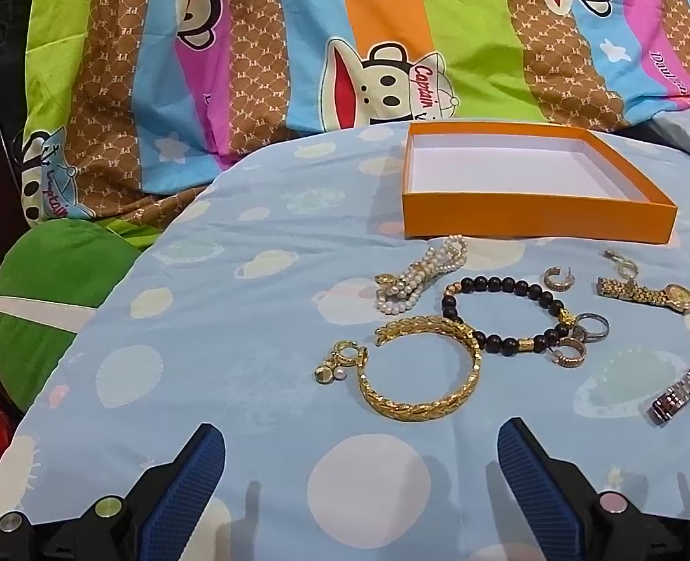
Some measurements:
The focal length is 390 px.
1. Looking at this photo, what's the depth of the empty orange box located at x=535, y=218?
0.241m
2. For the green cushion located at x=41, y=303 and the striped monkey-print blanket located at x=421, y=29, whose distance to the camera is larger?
the striped monkey-print blanket
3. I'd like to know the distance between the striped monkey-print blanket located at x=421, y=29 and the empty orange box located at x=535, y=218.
0.478m
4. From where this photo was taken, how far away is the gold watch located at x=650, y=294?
0.182m
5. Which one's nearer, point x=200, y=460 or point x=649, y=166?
point x=200, y=460
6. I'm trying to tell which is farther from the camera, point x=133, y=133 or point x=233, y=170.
point x=133, y=133
